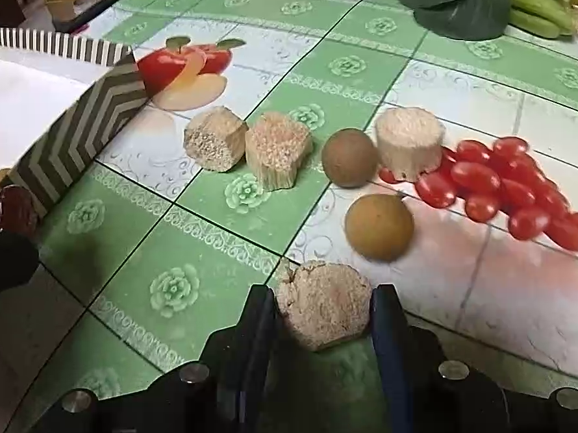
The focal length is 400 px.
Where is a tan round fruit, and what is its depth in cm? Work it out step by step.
Location: (379, 223)
Edge pixels: (344, 227), (414, 227)
Apparent size = 414 - 344 = 70 px
True size ≈ 2.4 cm
Depth = focal length · true size / apparent size = 400 · 2.4 / 70 = 13.7 cm
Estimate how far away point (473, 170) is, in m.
0.165
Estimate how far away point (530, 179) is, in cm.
15.9
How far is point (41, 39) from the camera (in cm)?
22.6
